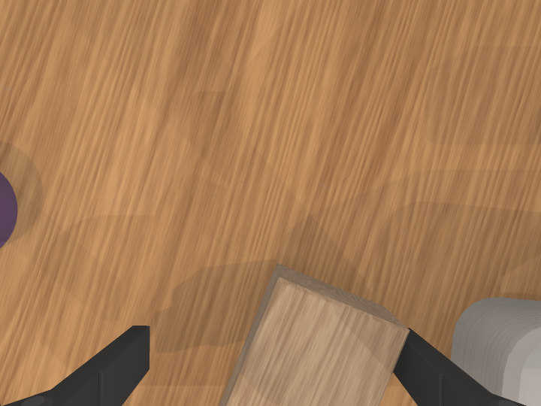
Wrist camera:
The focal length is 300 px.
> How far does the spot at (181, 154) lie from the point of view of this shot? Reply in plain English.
That's 0.147 m.
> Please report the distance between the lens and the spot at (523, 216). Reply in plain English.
About 0.148 m from the camera.
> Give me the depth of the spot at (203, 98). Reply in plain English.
Close to 0.147 m.
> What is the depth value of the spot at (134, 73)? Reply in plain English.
Looks like 0.146 m.
